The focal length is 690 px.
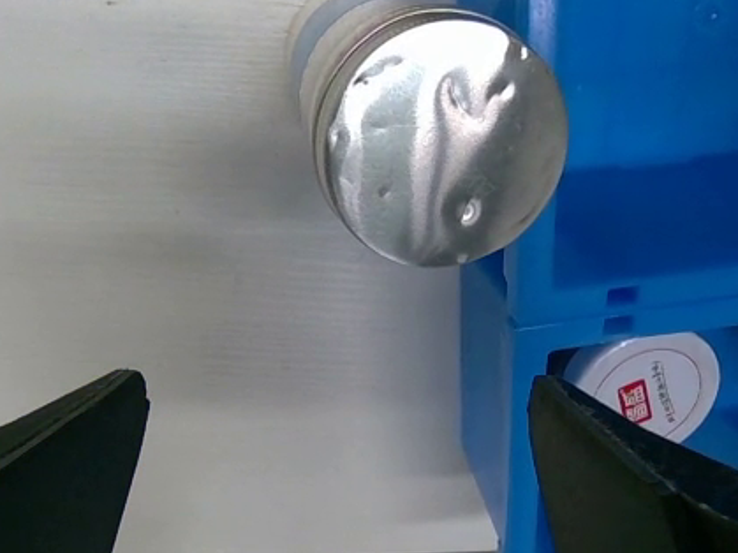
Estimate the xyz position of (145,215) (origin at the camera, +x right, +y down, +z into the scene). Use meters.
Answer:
(-0.098, -0.027, 0.304)

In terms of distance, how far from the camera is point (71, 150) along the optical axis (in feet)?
0.944

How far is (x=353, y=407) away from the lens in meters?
0.363

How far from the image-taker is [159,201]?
0.992 feet

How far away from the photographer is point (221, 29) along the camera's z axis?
27.8cm

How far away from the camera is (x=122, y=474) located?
0.136 m

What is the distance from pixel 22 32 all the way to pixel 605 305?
0.238 m

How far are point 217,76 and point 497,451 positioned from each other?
19.5cm

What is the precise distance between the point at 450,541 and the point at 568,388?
1.040 ft

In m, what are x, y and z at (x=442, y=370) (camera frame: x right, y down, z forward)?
(0.039, 0.050, 0.362)

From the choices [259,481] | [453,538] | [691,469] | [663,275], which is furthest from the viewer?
[453,538]

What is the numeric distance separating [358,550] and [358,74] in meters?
0.328

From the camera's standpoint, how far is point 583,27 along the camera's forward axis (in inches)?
11.73

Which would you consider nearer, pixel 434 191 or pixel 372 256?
pixel 434 191

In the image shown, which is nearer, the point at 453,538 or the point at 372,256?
the point at 372,256

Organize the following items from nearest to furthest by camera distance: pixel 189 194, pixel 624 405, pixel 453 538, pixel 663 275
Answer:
pixel 663 275, pixel 624 405, pixel 189 194, pixel 453 538

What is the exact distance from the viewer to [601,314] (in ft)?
0.747

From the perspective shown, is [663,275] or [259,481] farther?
[259,481]

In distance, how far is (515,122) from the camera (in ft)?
0.539

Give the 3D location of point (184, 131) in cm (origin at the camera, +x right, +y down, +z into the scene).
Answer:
(-7.8, -6.1, 29.2)

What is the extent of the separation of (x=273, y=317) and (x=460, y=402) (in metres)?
0.113

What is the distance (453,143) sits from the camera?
0.531 ft

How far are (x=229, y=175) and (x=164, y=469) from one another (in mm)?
165
